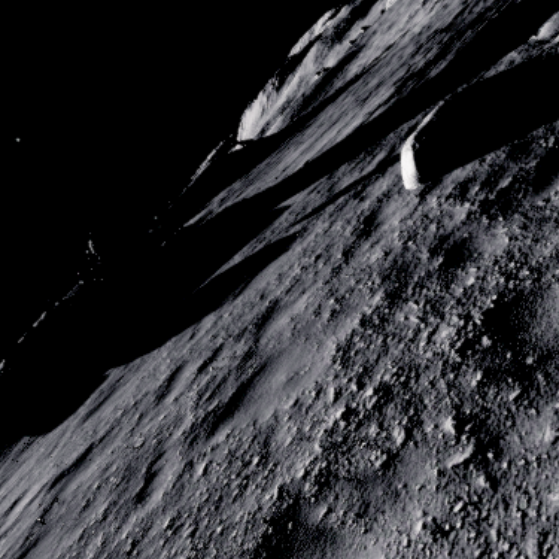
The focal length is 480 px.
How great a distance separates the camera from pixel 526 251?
408cm

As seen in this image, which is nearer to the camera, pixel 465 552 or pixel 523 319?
pixel 465 552

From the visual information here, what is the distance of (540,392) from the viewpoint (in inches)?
115

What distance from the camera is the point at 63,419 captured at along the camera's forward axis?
11916 millimetres

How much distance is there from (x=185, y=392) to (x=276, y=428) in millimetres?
2910

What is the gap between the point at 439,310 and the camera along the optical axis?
425cm

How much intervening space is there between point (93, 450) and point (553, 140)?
7859 mm

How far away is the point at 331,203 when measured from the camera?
10.1 meters

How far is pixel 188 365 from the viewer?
8.01 meters

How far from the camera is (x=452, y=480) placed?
285 cm

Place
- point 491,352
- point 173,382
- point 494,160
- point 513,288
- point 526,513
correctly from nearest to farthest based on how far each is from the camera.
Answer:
point 526,513
point 491,352
point 513,288
point 494,160
point 173,382

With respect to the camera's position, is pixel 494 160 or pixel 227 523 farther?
pixel 494 160

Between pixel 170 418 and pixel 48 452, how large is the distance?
5.33 metres

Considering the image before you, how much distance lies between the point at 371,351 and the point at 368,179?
5.85 metres

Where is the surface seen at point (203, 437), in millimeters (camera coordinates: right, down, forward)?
(-888, 1738, 5458)

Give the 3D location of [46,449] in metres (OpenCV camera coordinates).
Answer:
(-5.30, 3.81, 10.58)

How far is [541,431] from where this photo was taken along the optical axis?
2734mm

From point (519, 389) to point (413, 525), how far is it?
0.98 meters

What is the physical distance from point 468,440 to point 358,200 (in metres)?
6.33

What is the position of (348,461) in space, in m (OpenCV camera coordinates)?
(0.44, 1.23, 3.53)

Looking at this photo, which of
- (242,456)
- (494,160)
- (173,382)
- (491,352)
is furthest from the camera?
(173,382)

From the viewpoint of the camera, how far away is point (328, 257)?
7.40m

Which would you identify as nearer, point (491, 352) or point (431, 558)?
point (431, 558)
